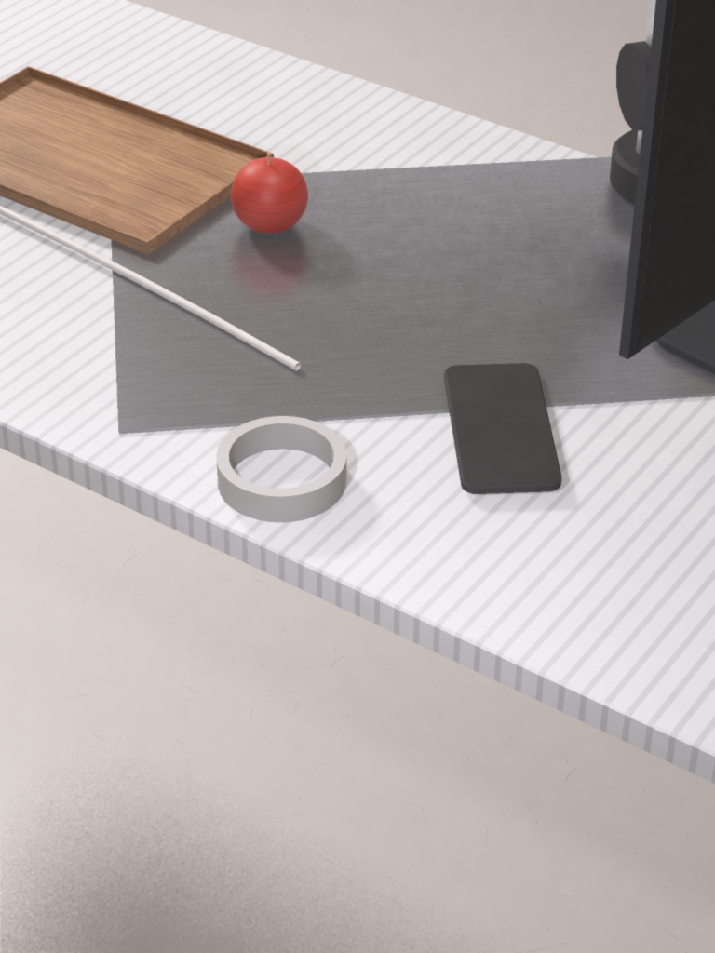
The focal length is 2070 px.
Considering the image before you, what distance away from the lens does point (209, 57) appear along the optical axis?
202.4 centimetres

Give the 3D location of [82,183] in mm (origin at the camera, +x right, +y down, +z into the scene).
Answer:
(-242, -258, 1824)

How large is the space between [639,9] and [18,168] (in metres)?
2.587

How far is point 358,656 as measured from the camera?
271.1 cm

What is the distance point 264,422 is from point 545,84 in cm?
254.9

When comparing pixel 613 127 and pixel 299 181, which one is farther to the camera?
pixel 613 127

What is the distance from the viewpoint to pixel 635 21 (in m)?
4.144

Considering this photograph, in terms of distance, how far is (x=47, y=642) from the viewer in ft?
8.951

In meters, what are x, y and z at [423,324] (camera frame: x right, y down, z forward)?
(0.053, -0.122, 1.663)

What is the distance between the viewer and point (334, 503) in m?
1.489

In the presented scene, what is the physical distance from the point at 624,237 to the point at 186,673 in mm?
1121

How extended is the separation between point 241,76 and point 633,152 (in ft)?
1.345

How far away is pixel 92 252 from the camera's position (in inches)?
68.10

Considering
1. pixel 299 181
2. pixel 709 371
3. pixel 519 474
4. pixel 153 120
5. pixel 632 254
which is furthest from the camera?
pixel 153 120

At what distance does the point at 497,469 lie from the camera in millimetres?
1504

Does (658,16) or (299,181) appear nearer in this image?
(658,16)

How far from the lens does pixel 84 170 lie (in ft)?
6.041

